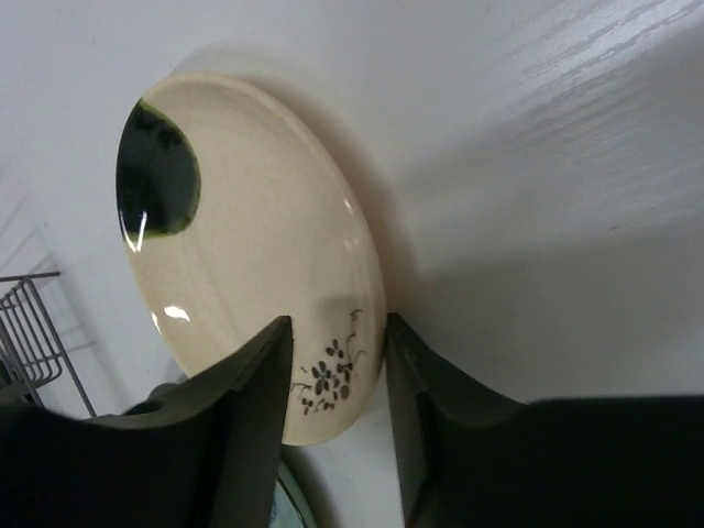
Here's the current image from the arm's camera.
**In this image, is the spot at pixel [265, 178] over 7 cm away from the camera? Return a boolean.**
True

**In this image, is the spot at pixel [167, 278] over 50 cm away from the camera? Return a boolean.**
False

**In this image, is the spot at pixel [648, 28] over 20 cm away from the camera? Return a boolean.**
False

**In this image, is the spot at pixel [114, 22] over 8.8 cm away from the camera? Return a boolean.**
True

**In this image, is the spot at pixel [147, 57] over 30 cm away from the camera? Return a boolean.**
False

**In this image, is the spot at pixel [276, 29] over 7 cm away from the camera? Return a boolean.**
True

